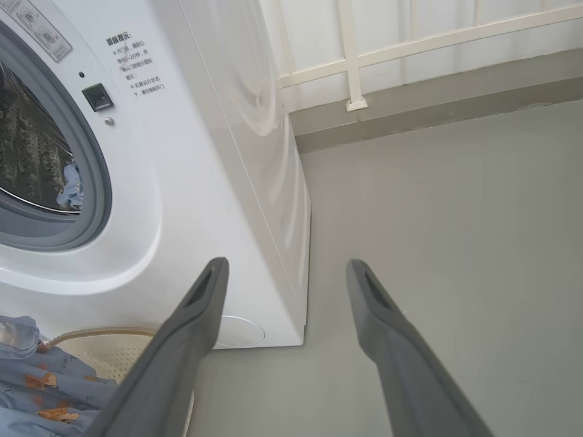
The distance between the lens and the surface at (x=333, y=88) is 38.4 inches.
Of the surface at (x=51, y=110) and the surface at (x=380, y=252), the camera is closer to the surface at (x=51, y=110).
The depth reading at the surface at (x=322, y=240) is 26.9 inches.
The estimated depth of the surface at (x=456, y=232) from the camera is 23.7 inches.
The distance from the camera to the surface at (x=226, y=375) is 20.0 inches.
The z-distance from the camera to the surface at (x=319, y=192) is 31.9 inches.
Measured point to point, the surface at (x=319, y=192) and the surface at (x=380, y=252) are 10.4 inches apart.
